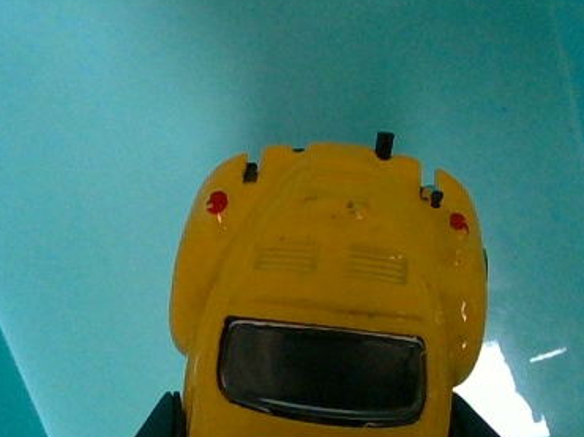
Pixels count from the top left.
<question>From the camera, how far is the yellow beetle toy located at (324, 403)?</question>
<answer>Around 77 mm.</answer>
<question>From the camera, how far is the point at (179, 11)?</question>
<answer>Around 180 mm.</answer>
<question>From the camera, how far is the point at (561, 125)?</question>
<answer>Around 171 mm.</answer>
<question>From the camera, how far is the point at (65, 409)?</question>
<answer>Around 204 mm.</answer>
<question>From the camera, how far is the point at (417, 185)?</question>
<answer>Around 89 mm.</answer>
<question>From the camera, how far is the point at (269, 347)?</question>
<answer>Around 77 mm.</answer>
